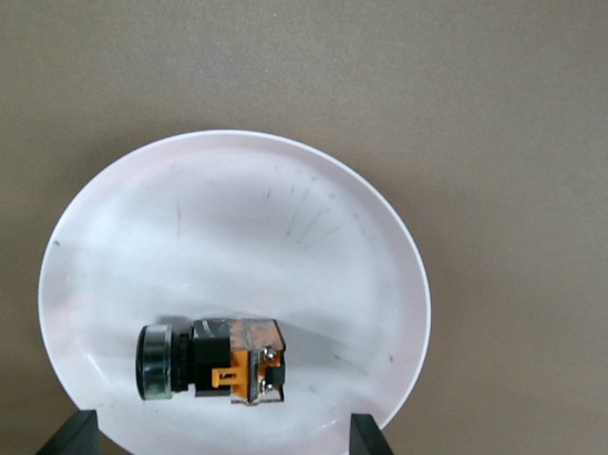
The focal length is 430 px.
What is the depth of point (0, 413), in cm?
25.0
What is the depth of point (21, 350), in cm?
23.4
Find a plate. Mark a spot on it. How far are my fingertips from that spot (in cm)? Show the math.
Where the fingertips would meet: pixel (228, 423), depth ≈ 16.4 cm
Plate: pixel (207, 224), depth ≈ 20.5 cm
Ahead = object depth - fingertip depth = 20.5 - 16.4 = 4.1 cm
Right of the fingertips ≈ -1.2 cm
Down from the fingertips ≈ -8.1 cm
Distance = √(ahead² + right² + down²) = √(4.1² + (-1.2)² + (-8.1)²) = 9.2 cm
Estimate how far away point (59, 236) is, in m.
0.193
